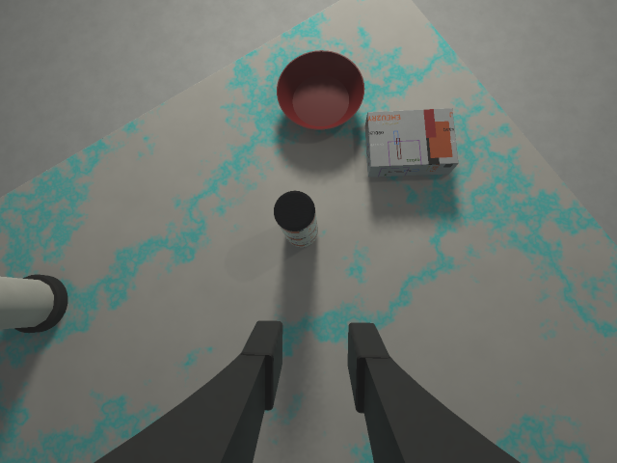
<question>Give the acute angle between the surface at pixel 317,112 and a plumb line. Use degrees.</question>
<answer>90°</answer>
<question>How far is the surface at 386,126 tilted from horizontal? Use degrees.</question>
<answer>0°</answer>
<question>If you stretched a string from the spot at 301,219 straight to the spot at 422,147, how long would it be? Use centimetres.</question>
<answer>23.9 cm</answer>
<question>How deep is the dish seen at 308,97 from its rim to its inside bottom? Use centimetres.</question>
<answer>3.4 cm</answer>
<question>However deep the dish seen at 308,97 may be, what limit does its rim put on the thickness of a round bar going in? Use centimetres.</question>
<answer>13.9 cm</answer>
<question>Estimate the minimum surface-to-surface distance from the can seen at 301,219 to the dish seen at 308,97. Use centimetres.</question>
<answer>13.2 cm</answer>
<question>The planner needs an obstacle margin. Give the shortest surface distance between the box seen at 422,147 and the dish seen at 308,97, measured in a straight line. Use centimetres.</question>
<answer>1.6 cm</answer>
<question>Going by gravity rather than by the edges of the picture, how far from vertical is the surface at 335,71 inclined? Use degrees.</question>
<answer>33°</answer>
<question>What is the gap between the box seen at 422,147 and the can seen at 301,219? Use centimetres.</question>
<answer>11.4 cm</answer>
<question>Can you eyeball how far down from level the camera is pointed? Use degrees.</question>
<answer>78°</answer>
